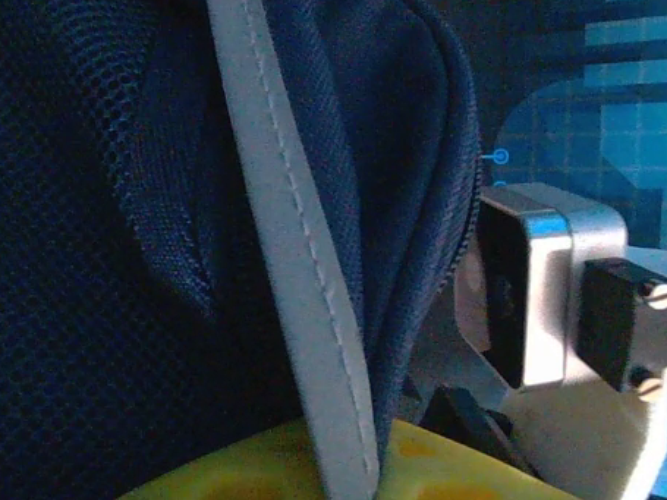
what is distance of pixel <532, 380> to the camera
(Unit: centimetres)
13.7 cm from the camera.
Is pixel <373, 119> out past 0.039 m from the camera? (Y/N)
Y
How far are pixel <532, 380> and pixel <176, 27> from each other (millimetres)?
About 111 mm, straight-line.
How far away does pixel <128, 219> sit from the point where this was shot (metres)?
About 0.095 m.
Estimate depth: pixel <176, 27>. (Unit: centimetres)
It's about 10.5 cm away.
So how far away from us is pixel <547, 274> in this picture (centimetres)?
Somewhere near 12.7 cm.
